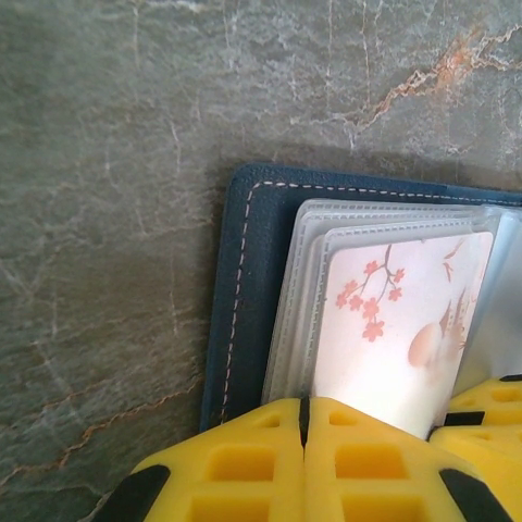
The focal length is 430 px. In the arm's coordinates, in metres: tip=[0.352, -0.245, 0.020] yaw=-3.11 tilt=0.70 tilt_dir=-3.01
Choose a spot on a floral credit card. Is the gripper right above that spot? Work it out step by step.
Floral credit card: at (400, 301)
Spot straight below the gripper: (275, 397)
Gap right in the picture ~ 0.028 m
Gap up in the picture ~ 0.020 m
Picture right, in the arm's axes = (cos(yaw), sin(yaw)) = (cos(-3.11), sin(-3.11)) = (-1.000, -0.032)
Picture up, in the arm's axes = (-sin(yaw), cos(yaw)) = (0.032, -1.000)
Move = gap right * picture right + gap up * picture up = 0.028 * (-1.000, -0.032) + 0.020 * (0.032, -1.000) = (-0.027, -0.021) m
Goal = tip + move = (0.352, -0.245) + (-0.027, -0.021) = (0.325, -0.266) m
Length of the move = sqrt((-0.027)**2 + (-0.021)**2) = 0.034 m
Lined up (within 0.02 m)? 0.034 >= 0.02, so no
